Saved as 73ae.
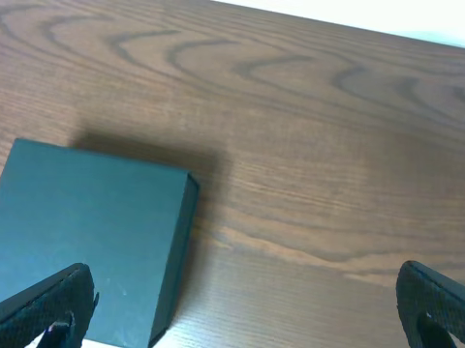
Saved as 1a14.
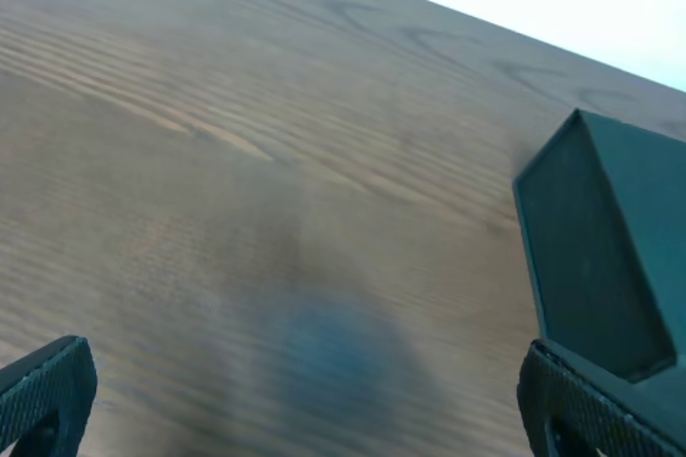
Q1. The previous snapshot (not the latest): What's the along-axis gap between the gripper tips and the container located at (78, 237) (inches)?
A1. 7.4

